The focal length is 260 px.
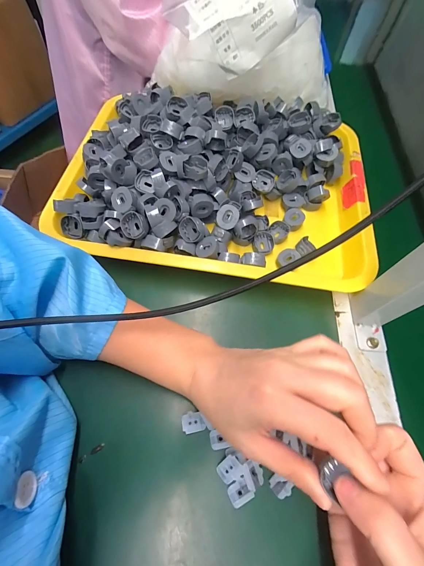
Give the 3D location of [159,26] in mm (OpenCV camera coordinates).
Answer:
(-82, -403, 410)

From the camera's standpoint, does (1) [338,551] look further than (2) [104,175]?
No

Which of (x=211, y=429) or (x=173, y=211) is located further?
(x=173, y=211)

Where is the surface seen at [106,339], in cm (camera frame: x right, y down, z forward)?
(-8.6, 4.6, 21.2)

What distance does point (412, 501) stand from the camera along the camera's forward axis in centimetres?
15.6

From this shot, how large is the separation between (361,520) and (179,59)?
18.43 inches

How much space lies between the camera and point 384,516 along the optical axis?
0.131 metres

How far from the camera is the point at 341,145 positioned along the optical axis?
38.3 centimetres

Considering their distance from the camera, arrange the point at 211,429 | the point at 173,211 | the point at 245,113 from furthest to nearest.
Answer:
the point at 245,113 → the point at 173,211 → the point at 211,429

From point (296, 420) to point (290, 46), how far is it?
17.46 inches

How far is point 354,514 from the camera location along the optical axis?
13.8 cm

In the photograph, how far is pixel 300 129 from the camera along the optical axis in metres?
0.347

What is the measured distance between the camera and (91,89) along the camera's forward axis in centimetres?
55.6

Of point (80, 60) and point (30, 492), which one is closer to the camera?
point (30, 492)

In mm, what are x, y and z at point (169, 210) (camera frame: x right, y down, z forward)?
(-45, -78, 279)

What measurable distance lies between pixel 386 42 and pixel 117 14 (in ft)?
6.866

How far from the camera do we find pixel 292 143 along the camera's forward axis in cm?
34.9

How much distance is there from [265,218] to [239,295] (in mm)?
108

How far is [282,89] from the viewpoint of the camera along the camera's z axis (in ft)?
1.227

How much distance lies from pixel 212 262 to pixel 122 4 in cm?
43.6

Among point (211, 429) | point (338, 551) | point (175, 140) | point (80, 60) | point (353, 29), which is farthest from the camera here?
point (353, 29)

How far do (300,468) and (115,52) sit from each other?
0.666 meters

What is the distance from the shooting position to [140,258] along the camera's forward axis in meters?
0.280
